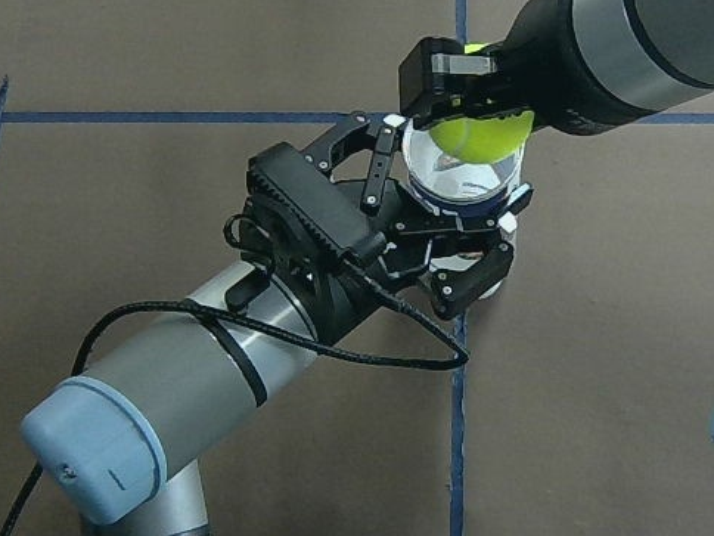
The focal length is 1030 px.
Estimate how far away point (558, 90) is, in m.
0.47
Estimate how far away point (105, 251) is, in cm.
85.4
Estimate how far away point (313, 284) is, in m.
0.56
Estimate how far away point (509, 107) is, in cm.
52.4
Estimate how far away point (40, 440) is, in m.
0.52
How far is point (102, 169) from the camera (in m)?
0.88
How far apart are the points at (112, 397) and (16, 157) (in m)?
0.43
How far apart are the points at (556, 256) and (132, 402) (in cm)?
40.8
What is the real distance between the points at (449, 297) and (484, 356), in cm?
21.2
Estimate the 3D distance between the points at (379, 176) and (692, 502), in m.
0.35
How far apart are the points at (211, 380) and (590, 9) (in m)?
0.28
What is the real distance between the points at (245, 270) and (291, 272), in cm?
3.3
